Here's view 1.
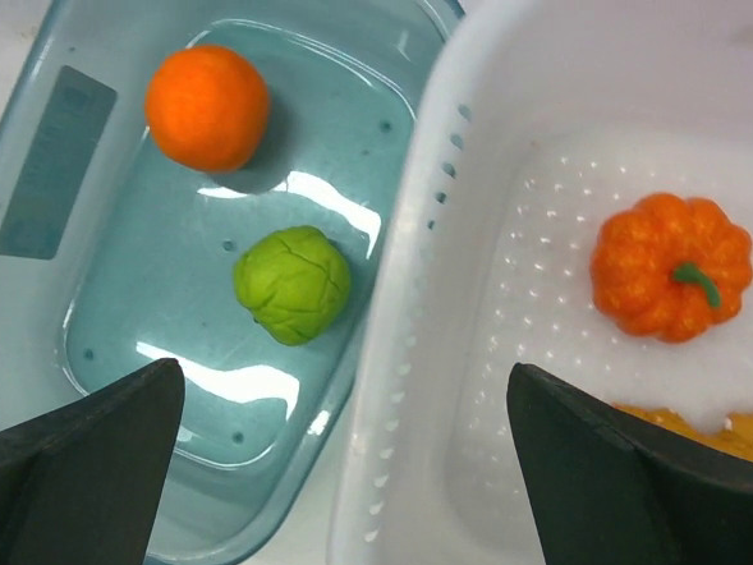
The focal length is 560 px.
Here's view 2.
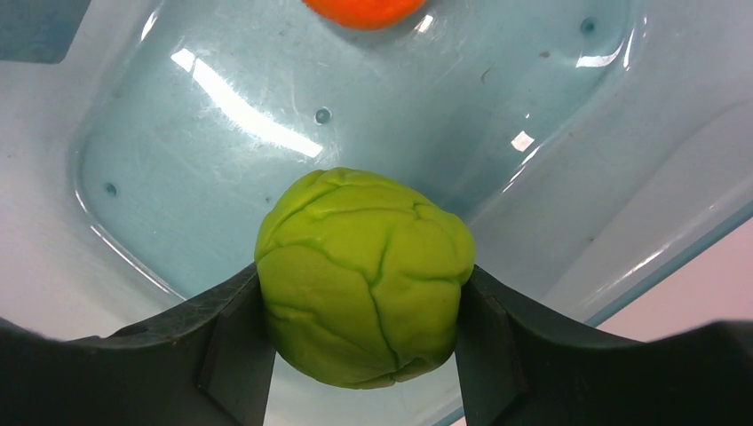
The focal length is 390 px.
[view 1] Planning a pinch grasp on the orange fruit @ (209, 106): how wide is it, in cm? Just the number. 7.2
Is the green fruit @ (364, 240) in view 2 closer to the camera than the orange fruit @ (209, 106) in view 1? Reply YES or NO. YES.
